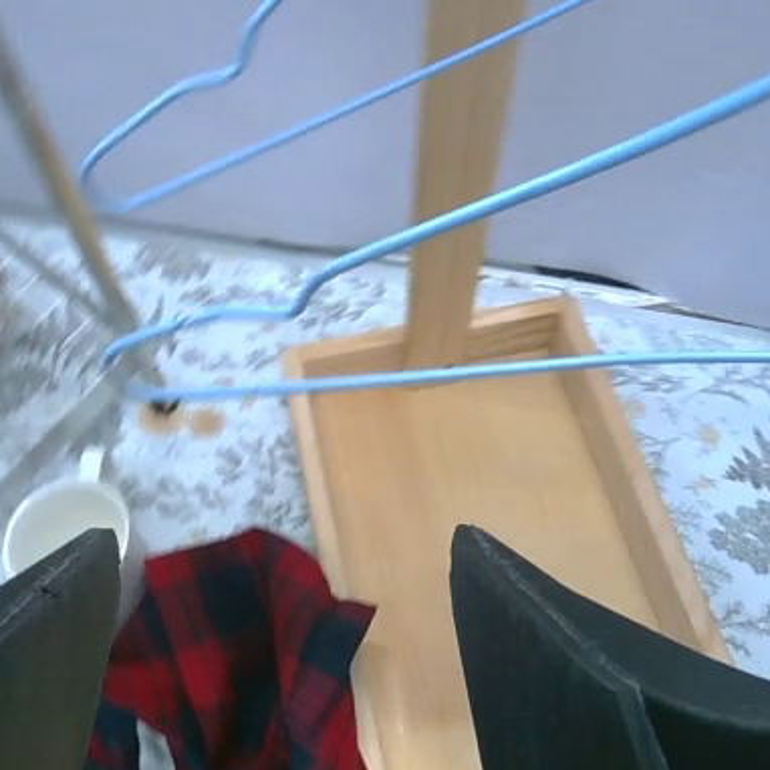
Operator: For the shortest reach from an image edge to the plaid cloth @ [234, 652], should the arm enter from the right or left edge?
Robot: left
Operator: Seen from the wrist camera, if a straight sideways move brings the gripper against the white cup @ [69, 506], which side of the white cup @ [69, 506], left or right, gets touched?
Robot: right
